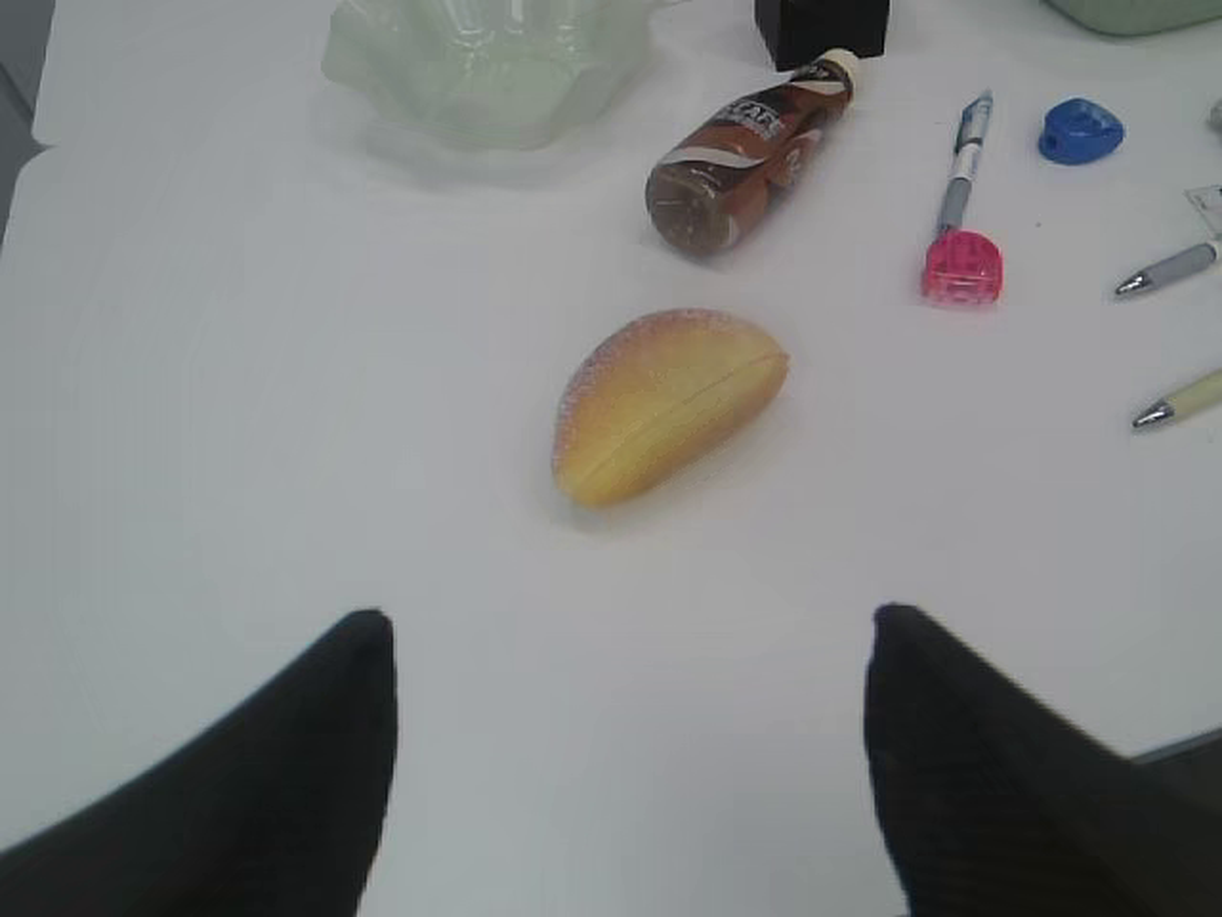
Prompt: What's the bottle's width? Roughly is fine.
Response: Around 5cm across.

Prompt: What distance separates the grey pen located at 1194,258 from the camera? Roughly is fine.
Response: Roughly 47cm.

Prompt: Quick one: depth of the bottle? Roughly is fine.
Response: Around 47cm.

